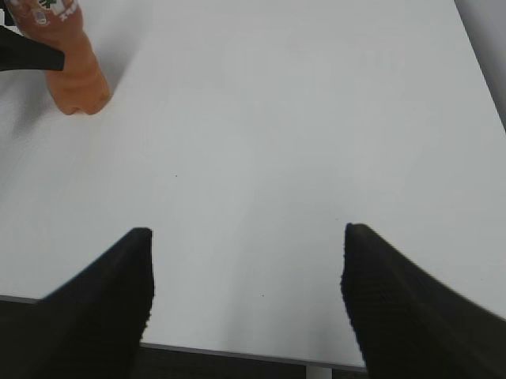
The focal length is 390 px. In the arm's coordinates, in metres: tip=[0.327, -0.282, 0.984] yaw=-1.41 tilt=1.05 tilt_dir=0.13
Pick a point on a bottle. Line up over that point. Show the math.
Bottle: pixel (51, 23)
Going straight down, the gripper lands at: (231, 378)
Offset right in the picture ≈ -0.156 m
Offset up in the picture ≈ 0.248 m
Picture right, in the arm's axes = (cos(yaw), sin(yaw)) = (cos(-1.41), sin(-1.41)) = (0.160, -0.987)
Picture up, in the arm's axes = (-sin(yaw), cos(yaw)) = (0.987, 0.160)
Move = offset right * picture right + offset up * picture up = -0.156 * (0.160, -0.987) + 0.248 * (0.987, 0.160) = (0.220, 0.194) m
Goal = tip + move = (0.327, -0.282) + (0.220, 0.194) = (0.547, -0.088) m
Length of the move = sqrt(0.220^2 + 0.194^2) = 0.293 m
Lined up already (within 0.02 m)? 0.293 >= 0.02, so no
